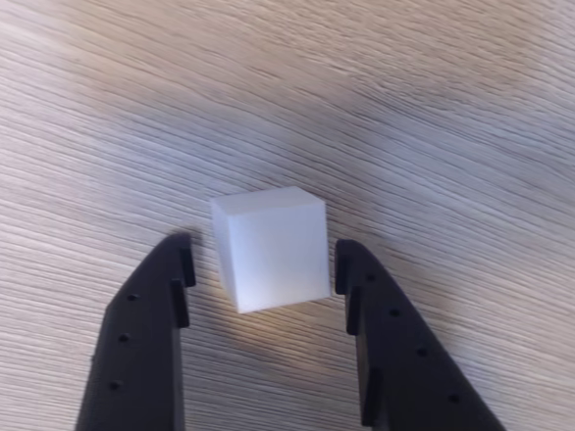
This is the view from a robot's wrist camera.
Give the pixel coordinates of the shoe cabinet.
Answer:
I can't spot any shoe cabinet.
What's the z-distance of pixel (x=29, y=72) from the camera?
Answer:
9.7 cm.
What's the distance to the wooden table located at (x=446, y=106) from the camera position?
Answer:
12.0 cm.
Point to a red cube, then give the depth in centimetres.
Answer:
There isn't a red cube in this view.
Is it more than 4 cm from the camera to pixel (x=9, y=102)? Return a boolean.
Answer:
True
